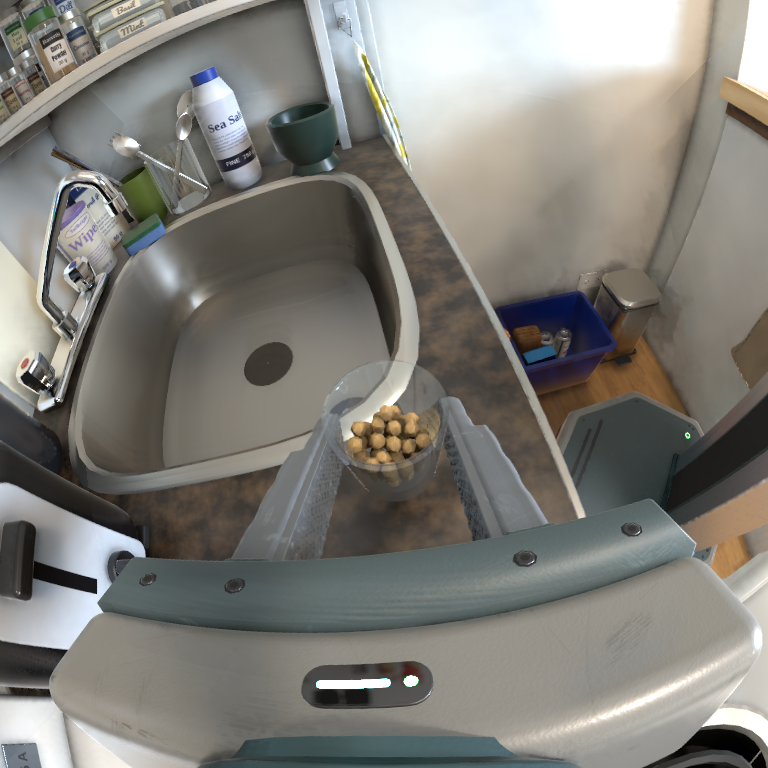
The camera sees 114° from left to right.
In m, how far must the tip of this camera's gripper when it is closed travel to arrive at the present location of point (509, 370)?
0.133

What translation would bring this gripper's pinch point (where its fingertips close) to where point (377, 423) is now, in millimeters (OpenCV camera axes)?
(-7, -3, -10)

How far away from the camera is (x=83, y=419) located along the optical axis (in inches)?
13.71

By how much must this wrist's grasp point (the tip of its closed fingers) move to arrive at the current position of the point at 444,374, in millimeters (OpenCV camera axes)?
(44, -31, 93)

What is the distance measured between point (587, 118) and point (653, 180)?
0.361 metres

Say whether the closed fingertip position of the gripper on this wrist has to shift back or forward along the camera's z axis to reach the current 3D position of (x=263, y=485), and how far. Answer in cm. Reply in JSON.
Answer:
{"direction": "forward", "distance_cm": 6.4}

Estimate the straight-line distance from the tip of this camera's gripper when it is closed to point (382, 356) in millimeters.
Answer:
313

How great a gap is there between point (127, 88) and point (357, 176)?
0.440m

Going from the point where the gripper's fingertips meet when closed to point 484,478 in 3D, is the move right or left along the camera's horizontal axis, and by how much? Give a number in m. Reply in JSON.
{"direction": "right", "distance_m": 0.028}

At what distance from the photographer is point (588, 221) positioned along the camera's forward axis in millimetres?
976

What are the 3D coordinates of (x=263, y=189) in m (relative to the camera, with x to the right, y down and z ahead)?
(-0.192, -0.311, 0.540)

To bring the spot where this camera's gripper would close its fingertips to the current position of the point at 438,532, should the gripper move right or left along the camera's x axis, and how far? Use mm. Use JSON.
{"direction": "right", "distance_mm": 32}

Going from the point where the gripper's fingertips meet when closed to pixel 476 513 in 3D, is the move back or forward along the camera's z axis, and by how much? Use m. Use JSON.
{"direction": "back", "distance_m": 0.101}

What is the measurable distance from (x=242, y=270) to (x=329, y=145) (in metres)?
0.273

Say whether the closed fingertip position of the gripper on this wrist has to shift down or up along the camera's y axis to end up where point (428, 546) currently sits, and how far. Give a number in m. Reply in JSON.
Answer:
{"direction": "down", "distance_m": 0.081}

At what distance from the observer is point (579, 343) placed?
127.2cm

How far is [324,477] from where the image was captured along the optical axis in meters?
0.150

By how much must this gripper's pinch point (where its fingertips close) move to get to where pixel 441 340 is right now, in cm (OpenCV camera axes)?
(4.4, -6.0, 11.2)

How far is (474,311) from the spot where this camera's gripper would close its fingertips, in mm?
170

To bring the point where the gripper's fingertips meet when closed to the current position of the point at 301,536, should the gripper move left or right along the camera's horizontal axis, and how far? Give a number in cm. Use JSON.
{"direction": "left", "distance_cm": 2.9}
